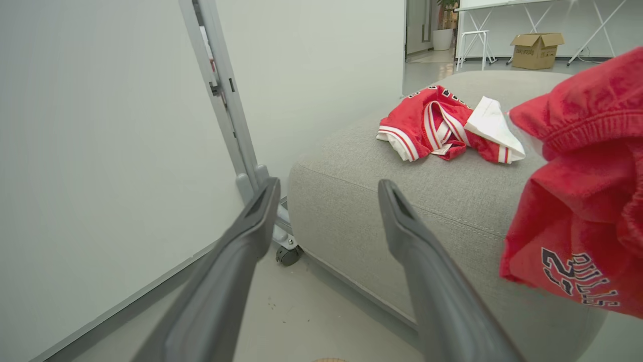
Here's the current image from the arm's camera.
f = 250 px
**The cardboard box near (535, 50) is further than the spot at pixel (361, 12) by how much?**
About 60.9 inches

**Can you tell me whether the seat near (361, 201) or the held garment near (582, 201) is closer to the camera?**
The held garment

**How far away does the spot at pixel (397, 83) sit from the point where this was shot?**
About 49.9 inches

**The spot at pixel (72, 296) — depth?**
About 19.4 inches

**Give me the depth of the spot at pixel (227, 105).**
About 26.1 inches

